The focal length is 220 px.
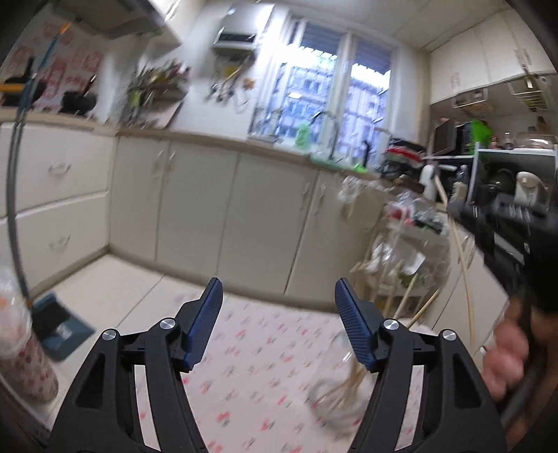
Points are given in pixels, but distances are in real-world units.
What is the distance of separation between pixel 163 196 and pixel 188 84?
96.7 centimetres

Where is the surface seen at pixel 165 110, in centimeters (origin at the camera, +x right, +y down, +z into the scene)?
(-81.6, -84.4, 124.3)

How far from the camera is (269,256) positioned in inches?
41.13

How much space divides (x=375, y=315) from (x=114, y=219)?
4.379 feet

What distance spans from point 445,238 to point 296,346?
92.0cm

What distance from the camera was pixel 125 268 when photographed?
0.98 meters

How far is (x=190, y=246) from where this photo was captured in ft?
3.38

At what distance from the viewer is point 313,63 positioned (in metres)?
1.39

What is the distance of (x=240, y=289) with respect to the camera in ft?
3.60

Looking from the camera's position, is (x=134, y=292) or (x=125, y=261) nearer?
(x=134, y=292)

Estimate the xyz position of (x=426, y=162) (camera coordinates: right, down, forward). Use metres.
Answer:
(0.975, -0.417, 1.114)

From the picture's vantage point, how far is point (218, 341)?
26.8 cm

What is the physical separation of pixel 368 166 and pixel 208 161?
118.7 cm

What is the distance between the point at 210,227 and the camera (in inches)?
39.66

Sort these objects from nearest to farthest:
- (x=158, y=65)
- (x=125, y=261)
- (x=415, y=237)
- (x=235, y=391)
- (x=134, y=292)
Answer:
(x=235, y=391)
(x=415, y=237)
(x=134, y=292)
(x=125, y=261)
(x=158, y=65)

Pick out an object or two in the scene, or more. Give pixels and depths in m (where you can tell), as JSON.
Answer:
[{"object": "floral cup", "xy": [25, 362]}, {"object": "clear glass", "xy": [334, 394]}, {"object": "floral tablecloth", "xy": [250, 351], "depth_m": 0.267}, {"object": "chopstick", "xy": [465, 265]}]

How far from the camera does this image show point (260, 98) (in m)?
1.37

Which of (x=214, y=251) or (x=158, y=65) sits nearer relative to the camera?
(x=214, y=251)
